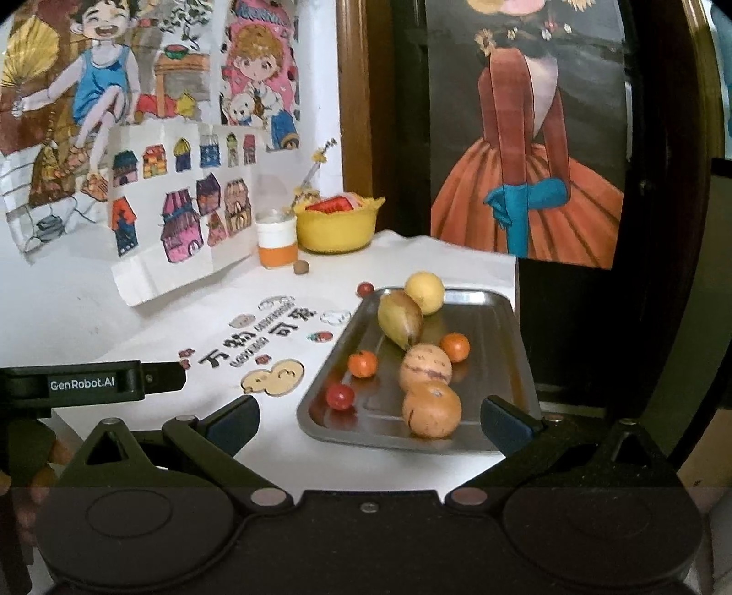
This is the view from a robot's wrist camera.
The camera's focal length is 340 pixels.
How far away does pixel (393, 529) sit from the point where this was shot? 4.6 cm
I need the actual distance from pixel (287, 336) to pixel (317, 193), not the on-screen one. 37.4 cm
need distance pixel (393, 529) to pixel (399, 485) 19.7 cm
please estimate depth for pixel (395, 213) 100.4 cm
